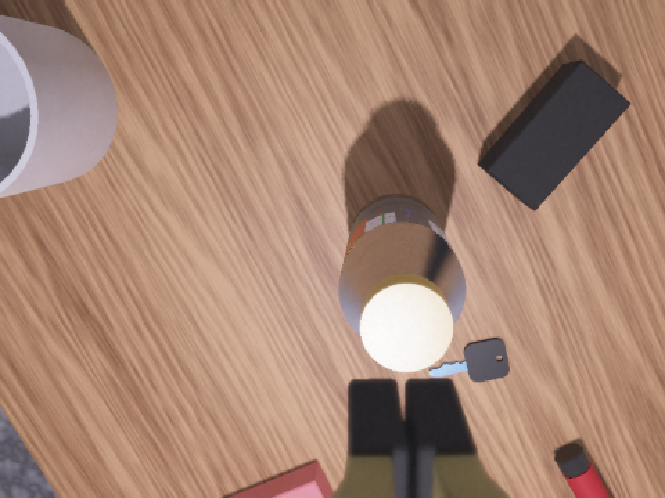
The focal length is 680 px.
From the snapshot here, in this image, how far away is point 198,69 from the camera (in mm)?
349

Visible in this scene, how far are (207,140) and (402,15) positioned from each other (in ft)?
0.388

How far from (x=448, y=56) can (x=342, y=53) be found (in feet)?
0.174

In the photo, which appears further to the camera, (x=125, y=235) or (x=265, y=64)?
(x=125, y=235)

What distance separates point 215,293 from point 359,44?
0.502ft

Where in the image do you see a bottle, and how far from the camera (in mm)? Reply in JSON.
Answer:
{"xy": [401, 282], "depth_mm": 217}

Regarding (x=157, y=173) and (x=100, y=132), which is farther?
(x=157, y=173)

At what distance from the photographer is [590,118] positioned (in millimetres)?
308

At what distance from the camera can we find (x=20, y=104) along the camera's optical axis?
354mm

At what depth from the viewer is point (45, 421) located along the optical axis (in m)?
0.397

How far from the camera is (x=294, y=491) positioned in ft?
1.219

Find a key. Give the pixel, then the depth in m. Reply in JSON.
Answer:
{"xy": [480, 361], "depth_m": 0.368}

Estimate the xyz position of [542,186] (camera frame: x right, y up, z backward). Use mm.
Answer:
(99, 30, -316)

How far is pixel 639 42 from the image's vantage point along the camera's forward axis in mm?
331

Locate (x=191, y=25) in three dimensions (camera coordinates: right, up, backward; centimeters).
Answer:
(-7.1, 11.3, -34.4)

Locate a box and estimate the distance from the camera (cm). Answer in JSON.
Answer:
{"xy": [553, 133], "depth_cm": 31.1}

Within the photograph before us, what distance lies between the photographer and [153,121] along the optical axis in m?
0.356

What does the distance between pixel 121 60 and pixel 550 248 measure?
0.244 m

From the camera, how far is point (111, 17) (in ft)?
1.135
